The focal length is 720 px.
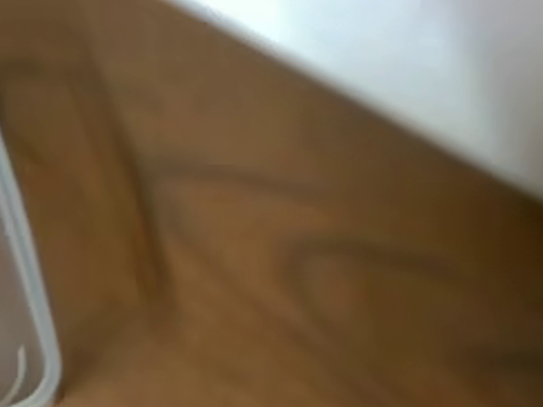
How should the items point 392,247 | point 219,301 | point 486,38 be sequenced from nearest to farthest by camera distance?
1. point 486,38
2. point 219,301
3. point 392,247

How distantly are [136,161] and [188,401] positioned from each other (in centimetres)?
13.8

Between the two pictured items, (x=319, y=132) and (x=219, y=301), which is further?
(x=319, y=132)

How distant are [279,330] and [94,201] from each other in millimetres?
123

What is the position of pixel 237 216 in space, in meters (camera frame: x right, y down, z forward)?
(-0.020, 0.008, 0.405)

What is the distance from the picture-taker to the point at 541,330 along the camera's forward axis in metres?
0.41

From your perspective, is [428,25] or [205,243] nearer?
[428,25]

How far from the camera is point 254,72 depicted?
44.1 cm

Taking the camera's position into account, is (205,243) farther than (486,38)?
Yes

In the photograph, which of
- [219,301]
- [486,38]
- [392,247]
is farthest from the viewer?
[392,247]

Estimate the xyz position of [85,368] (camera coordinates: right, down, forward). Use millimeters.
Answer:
(-96, 85, 359)

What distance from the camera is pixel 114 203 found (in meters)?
0.40

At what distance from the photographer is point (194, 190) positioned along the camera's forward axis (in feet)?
1.34

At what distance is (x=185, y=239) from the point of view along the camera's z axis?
395mm

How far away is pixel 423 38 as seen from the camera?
37.0cm

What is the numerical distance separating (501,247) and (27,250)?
0.848ft

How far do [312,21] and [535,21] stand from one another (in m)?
0.11

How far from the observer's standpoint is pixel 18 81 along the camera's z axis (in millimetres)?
415

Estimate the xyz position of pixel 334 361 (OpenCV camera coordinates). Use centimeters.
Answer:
(3.2, 8.3, 38.3)

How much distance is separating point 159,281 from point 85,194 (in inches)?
2.56

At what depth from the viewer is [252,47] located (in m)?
0.45

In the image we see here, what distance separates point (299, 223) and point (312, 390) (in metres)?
0.09

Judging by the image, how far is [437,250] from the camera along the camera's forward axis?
0.42 m
